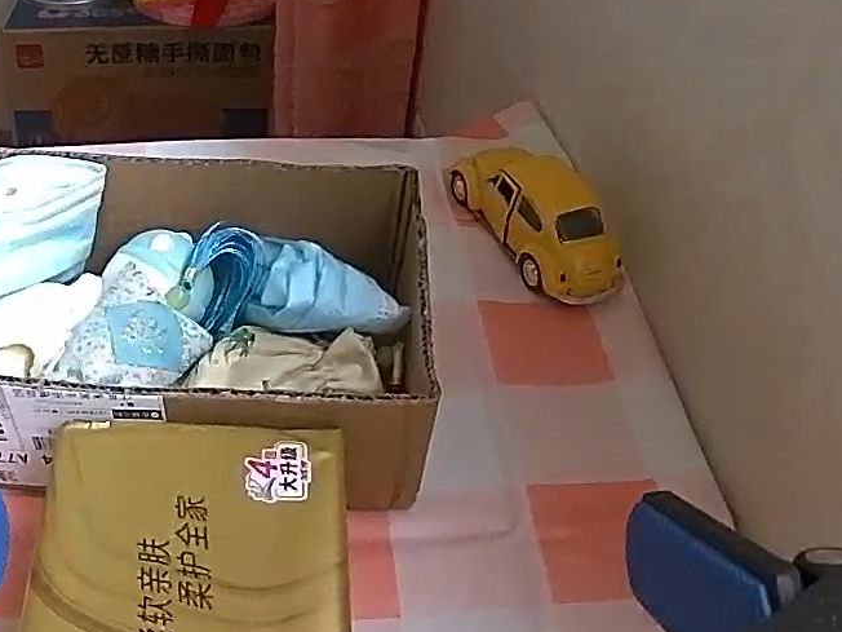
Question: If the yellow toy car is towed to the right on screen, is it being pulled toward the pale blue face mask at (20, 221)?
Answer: No

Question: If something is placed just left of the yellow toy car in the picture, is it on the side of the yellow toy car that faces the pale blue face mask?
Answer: Yes

